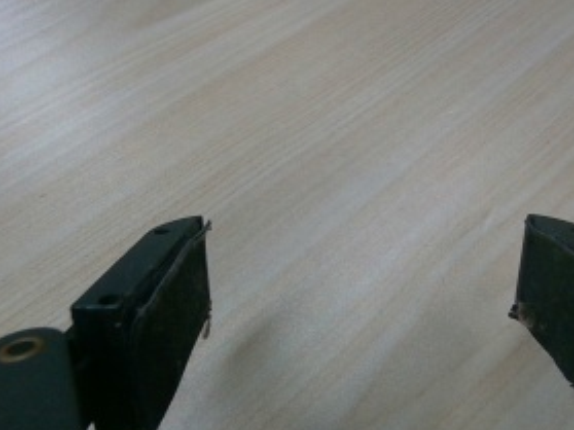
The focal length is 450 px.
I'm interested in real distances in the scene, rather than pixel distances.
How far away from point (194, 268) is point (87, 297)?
2.5 centimetres

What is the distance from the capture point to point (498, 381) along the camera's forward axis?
0.354 feet

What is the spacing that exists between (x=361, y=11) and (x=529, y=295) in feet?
0.482

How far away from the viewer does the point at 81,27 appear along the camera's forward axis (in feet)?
0.664

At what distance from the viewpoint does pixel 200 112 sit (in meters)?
0.168

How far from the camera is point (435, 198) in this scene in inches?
5.42

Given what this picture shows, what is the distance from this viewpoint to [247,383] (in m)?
0.116

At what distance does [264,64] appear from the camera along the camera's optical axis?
178mm

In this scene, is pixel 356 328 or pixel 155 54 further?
pixel 155 54

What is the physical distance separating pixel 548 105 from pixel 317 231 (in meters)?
0.097

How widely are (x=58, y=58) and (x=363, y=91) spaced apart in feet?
0.416

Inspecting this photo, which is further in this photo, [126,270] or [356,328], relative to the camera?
[356,328]

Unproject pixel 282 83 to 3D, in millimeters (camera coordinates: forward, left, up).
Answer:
(172, 1, 50)

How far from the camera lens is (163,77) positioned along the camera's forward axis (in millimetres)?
180

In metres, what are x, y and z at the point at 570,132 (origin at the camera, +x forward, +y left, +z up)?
(0.145, -0.098, 0.029)

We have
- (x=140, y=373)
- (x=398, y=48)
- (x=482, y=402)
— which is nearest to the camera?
(x=140, y=373)

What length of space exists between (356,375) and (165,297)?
0.059 meters

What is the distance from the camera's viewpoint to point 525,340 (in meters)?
0.112

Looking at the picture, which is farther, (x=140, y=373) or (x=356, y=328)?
(x=356, y=328)

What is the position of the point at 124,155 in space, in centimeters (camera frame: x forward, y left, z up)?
(16.1, 5.6, 2.1)

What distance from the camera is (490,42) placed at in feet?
0.564

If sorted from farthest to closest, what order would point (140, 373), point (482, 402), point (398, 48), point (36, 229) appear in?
point (398, 48), point (36, 229), point (482, 402), point (140, 373)
